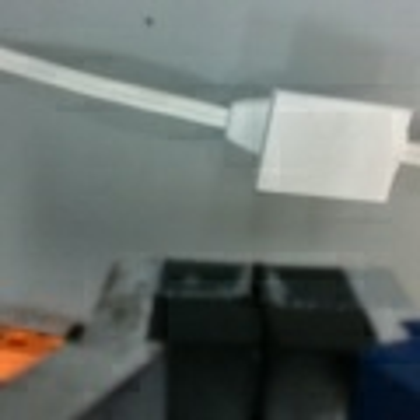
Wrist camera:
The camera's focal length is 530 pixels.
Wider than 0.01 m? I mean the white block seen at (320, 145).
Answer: yes
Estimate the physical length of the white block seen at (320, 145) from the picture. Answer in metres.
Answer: 0.04 m
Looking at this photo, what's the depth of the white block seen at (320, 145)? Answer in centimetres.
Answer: 16 cm
